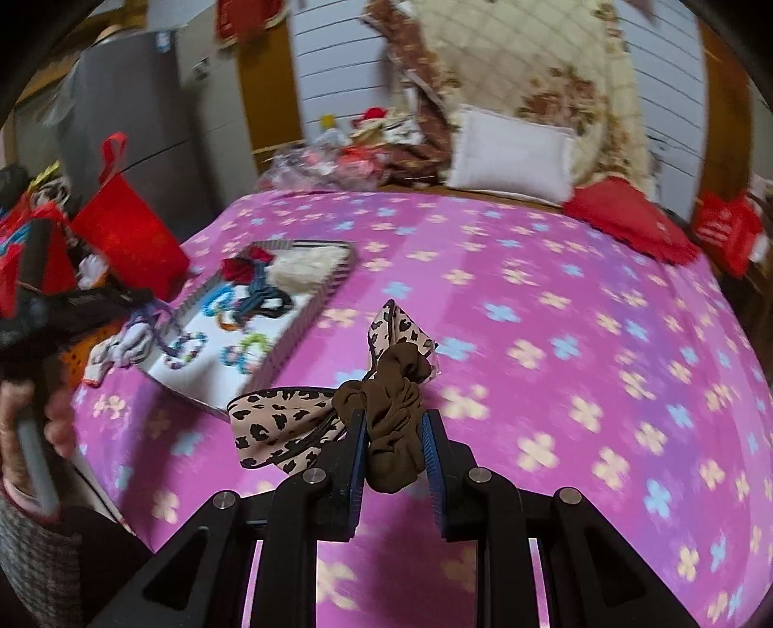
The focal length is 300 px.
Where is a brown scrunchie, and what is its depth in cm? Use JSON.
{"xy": [390, 400], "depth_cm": 12.0}
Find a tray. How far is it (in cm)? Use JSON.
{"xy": [205, 382], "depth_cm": 31.7}
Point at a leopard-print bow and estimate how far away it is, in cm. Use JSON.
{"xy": [283, 428], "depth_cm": 12.9}
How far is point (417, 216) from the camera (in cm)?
61.0
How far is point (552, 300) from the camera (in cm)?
38.1
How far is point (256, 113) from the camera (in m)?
1.024
